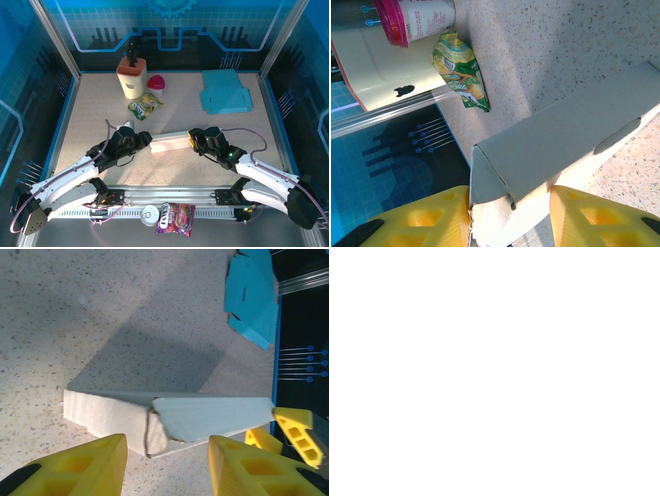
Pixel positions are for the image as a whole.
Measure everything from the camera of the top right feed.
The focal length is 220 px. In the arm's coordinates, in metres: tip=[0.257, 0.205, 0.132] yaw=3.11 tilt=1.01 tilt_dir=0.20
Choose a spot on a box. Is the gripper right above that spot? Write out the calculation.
Box: at (567, 131)
Spot straight below the gripper: (511, 197)
Gap right in the image ≈ -0.004 m
Gap up in the image ≈ 0.018 m
Image right, in the arm's axes = (cos(yaw), sin(yaw)) = (cos(3.11), sin(3.11)) = (-1.000, 0.032)
Image up, in the arm's axes = (-sin(yaw), cos(yaw)) = (-0.032, -1.000)
Move = gap right · image right + gap up · image up = -0.004 · (-1.000, 0.032) + 0.018 · (-0.032, -1.000) = (0.003, -0.018) m
New position = tip + move = (0.257, 0.205) + (0.003, -0.018) = (0.260, 0.187) m
Distance to move = √(0.003² + (-0.018)²) = 0.018 m
Lined up (within 0.02 m)? 0.018 < 0.02, so yes
